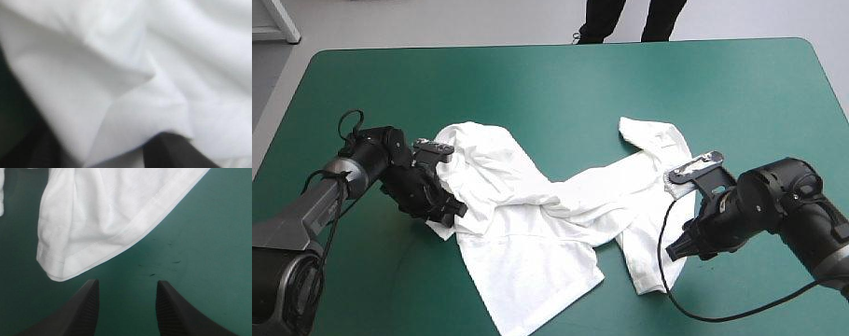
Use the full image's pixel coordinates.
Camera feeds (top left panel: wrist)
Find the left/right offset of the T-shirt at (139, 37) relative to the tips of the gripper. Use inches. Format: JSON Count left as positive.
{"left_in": -0.5}
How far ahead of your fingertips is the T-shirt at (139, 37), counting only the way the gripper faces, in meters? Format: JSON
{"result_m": 0.006}
